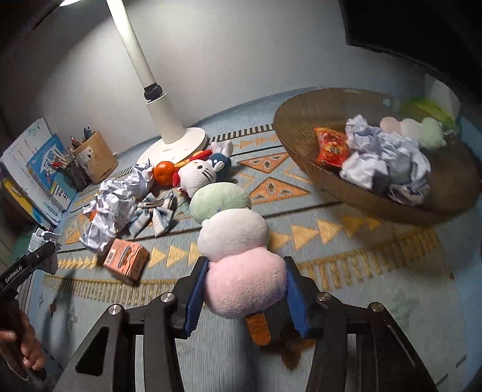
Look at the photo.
With the small orange carton located at (x=126, y=257) as the reference, the white plush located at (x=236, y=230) lies to the right in the picture.
From the white plush located at (x=236, y=230), the spot where the white desk lamp located at (x=178, y=143) is lies, in the camera's frame, 12.4 cm left, 14.8 cm up and 21.4 cm forward.
toward the white desk lamp, the camera-relative depth direction for the small orange carton located at (x=126, y=257): farther
In image terms, the vertical direction the white desk lamp must move to reach the small orange carton located at (x=126, y=257) is down.
